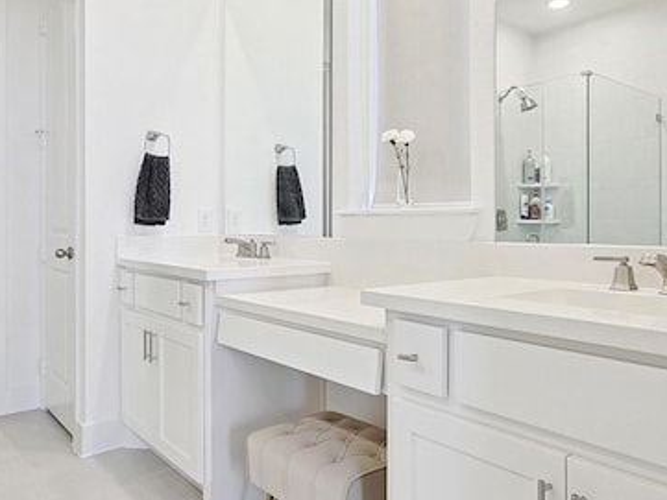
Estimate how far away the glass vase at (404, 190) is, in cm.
208.6
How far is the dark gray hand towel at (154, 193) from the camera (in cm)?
268.9
